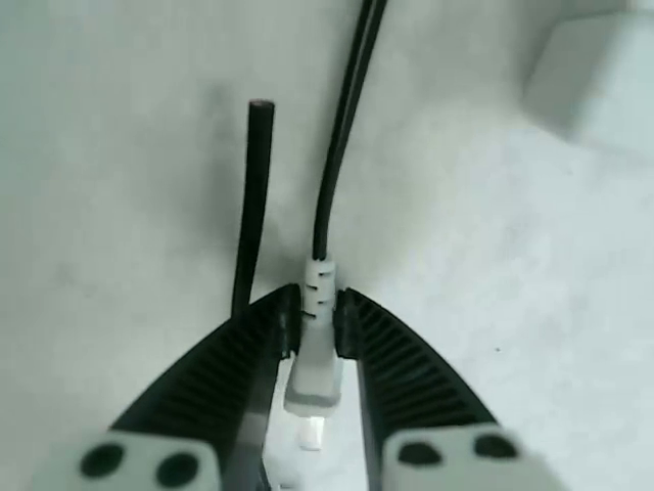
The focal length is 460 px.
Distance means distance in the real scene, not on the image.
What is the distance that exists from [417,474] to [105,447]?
51mm

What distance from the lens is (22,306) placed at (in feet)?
0.461

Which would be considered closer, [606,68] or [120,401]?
[606,68]

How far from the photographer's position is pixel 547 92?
10.3 cm

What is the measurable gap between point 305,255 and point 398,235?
0.027 m

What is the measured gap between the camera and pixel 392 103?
0.113 m

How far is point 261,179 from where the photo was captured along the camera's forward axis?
4.29 inches

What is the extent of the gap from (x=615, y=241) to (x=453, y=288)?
0.046 metres

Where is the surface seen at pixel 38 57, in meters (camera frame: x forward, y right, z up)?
(0.108, -0.070, 0.044)

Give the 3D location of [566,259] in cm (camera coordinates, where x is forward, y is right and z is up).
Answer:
(13.1, 6.5, -0.4)

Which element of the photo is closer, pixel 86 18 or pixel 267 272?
pixel 86 18

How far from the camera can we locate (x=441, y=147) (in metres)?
0.118

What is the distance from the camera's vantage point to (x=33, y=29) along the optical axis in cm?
10.5

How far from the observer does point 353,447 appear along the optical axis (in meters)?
0.167

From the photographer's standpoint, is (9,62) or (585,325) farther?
(585,325)

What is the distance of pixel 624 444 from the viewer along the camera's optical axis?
162 millimetres

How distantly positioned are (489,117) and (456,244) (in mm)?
36
